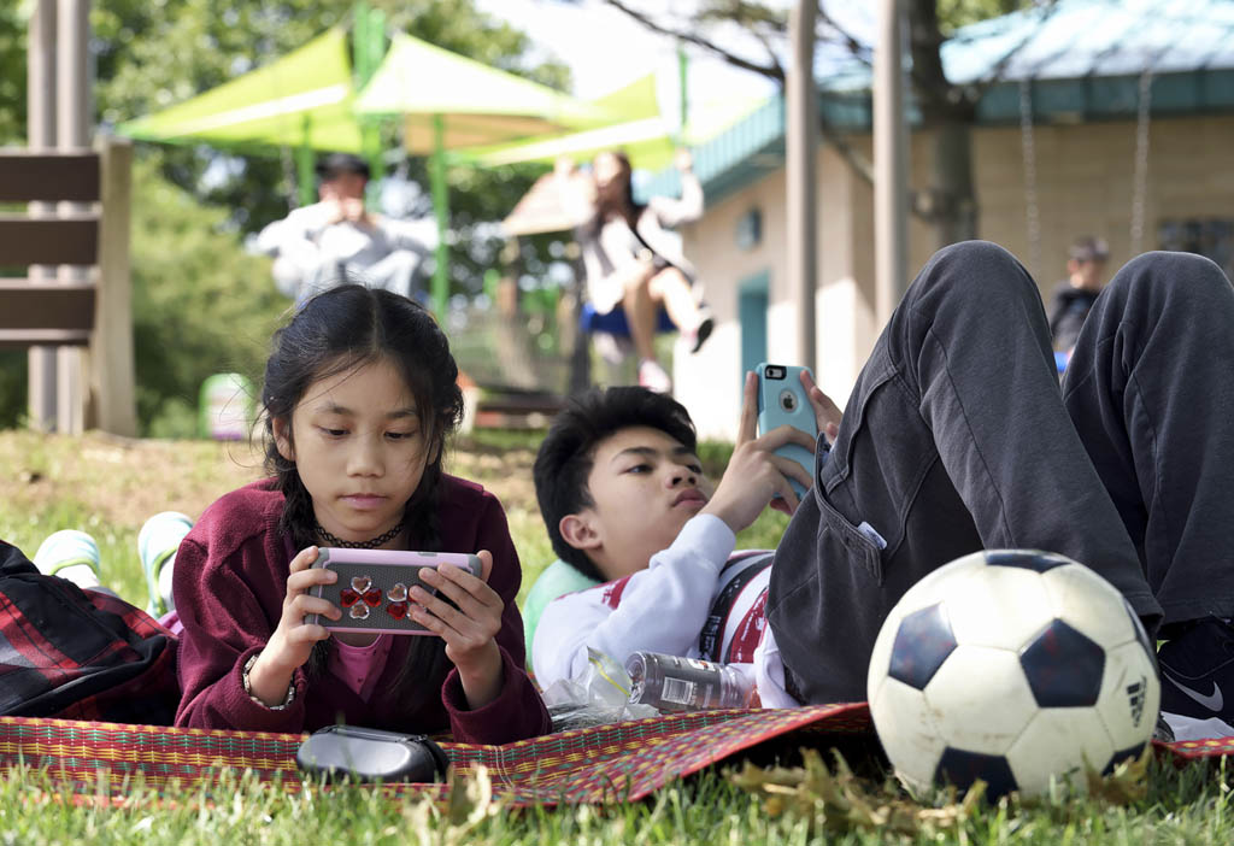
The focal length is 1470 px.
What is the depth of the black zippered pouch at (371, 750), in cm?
233.2
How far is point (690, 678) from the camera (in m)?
3.141
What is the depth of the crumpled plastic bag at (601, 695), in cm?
320.9
